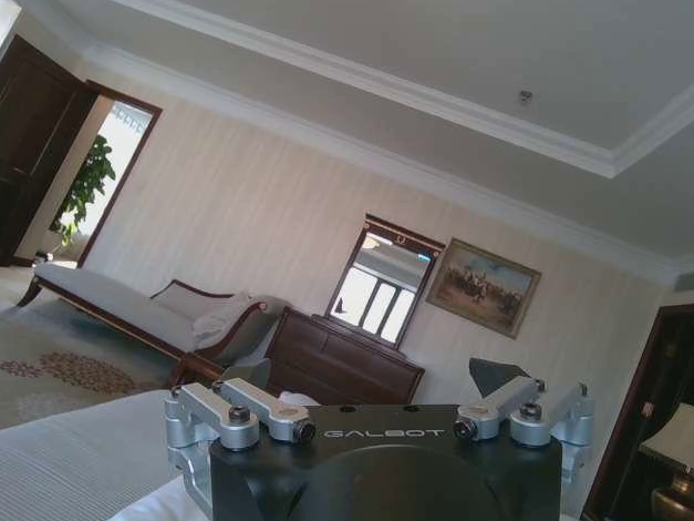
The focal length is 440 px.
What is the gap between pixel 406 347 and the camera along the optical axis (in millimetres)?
3704

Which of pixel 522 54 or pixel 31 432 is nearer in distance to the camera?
pixel 31 432

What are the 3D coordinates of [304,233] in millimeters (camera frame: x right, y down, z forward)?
(-381, -246, 3958)

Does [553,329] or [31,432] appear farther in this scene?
[553,329]

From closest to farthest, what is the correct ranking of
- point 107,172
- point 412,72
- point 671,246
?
point 412,72
point 671,246
point 107,172

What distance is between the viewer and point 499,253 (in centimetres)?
374.5

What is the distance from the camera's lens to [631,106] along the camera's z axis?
90.58 inches

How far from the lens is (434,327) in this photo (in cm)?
370.7

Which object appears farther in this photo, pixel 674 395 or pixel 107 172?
pixel 107 172

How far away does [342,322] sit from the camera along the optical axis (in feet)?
12.339

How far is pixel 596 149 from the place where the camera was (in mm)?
2766

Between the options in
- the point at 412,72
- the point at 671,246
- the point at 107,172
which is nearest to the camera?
the point at 412,72

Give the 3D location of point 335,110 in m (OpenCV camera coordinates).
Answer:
(-0.091, -1.226, 3.576)

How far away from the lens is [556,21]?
199.3cm

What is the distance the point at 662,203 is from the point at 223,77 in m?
3.564

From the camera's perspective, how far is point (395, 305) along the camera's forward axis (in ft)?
12.260

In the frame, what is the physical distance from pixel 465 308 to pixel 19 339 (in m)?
3.240

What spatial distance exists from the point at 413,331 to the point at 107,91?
12.516ft

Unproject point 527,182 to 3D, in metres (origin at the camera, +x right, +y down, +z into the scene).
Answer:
(1.383, -0.599, 3.343)

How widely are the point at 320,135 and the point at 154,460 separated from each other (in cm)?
337.4

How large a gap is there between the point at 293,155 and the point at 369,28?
1661 millimetres

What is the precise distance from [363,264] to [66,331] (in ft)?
7.823

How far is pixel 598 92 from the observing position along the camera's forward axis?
230.5cm
